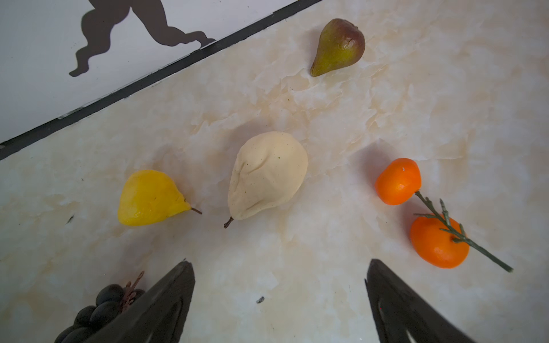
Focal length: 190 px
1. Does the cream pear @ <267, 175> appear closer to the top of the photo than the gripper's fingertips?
yes
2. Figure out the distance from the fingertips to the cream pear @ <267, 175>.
7.8 centimetres
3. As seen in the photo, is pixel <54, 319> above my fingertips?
no
